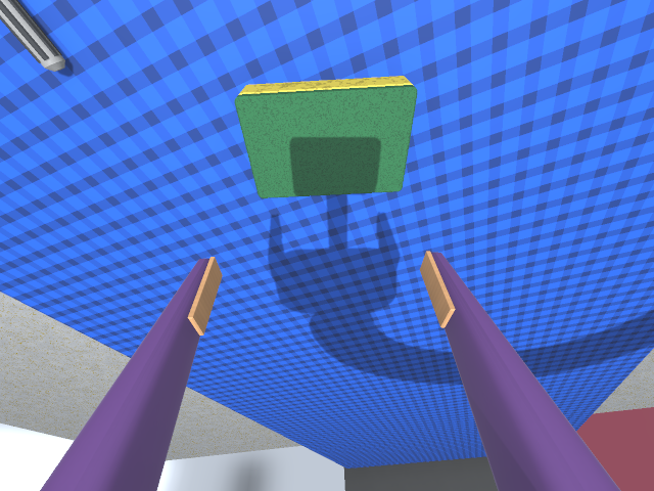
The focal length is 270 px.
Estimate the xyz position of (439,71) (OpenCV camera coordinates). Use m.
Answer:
(0.065, -0.100, 0.158)

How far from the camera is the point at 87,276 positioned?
10.78 inches

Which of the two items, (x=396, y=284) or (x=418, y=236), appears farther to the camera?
(x=396, y=284)

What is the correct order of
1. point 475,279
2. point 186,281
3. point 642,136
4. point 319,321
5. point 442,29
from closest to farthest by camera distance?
point 186,281
point 442,29
point 642,136
point 475,279
point 319,321

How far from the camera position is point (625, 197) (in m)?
0.22

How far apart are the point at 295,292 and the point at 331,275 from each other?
4.6 cm

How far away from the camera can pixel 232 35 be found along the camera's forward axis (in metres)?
0.14

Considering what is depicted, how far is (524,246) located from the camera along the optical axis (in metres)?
0.25

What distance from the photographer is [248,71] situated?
0.512 feet

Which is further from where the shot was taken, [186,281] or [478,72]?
[478,72]

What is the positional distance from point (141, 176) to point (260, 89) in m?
0.12

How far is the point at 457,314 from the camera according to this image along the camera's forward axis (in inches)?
3.14

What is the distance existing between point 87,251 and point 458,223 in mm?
333

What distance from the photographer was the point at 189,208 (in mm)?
219

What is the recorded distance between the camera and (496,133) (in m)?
0.18

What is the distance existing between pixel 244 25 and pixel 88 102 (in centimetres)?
10.8

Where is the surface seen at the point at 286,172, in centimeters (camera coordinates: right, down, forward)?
(-2.5, -4.5, 16.9)

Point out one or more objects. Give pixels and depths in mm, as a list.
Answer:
- sponge (327, 135): 154 mm
